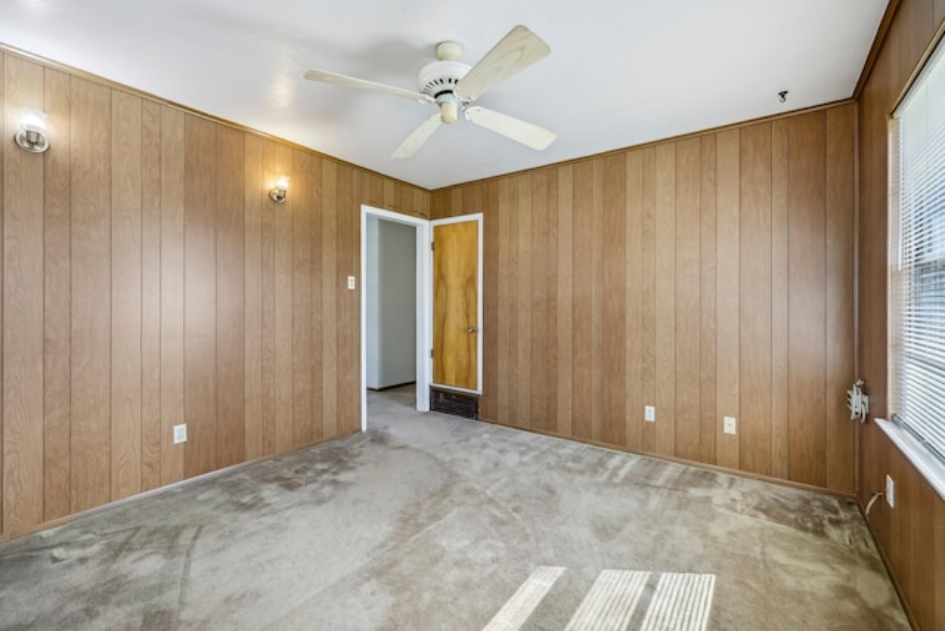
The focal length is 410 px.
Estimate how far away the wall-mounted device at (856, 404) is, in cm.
234.2
